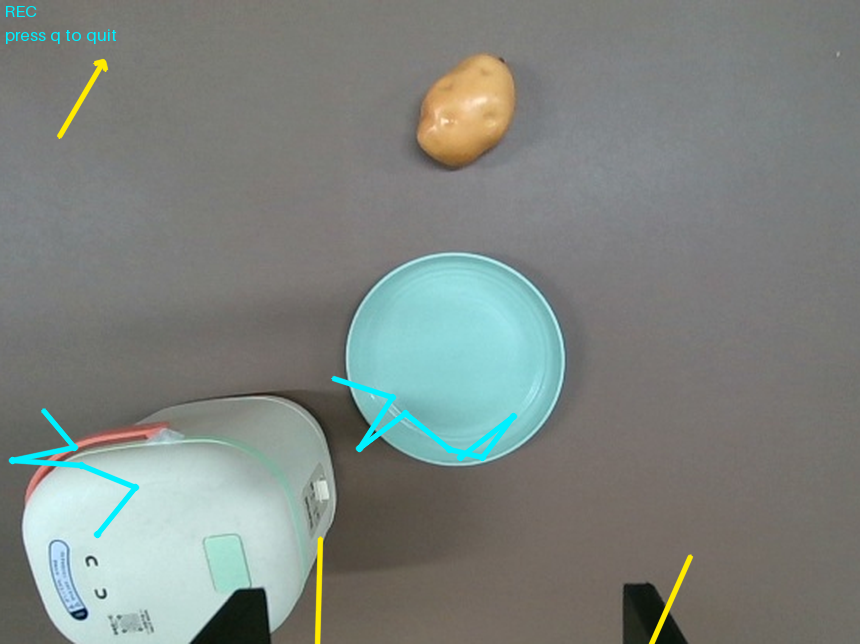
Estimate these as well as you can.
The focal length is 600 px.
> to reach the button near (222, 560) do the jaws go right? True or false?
False.
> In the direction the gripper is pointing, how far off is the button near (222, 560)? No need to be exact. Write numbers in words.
Ten inches.
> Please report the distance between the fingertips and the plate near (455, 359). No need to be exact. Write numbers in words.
Seventeen inches.
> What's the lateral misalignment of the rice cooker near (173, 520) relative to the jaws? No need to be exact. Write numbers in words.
Left: eight inches.
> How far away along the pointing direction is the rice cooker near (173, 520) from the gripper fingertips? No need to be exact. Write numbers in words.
Ten inches.
